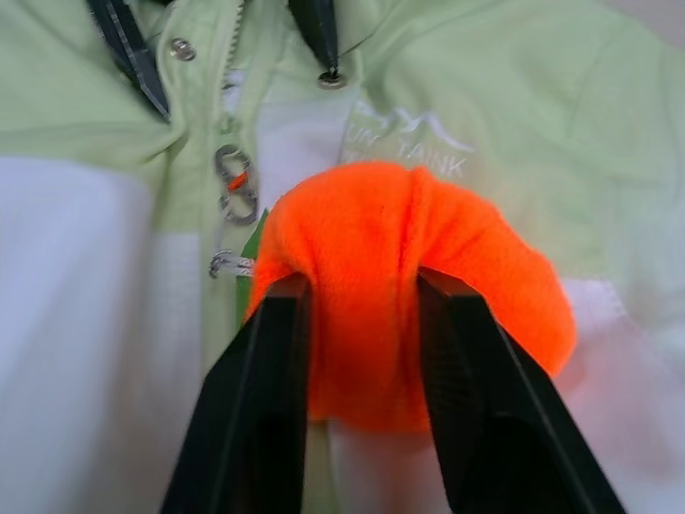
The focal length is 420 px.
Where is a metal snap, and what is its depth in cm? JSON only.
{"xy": [184, 53], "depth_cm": 16.2}
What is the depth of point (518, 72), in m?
0.17
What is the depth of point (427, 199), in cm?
10.0
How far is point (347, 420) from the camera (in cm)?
9.8
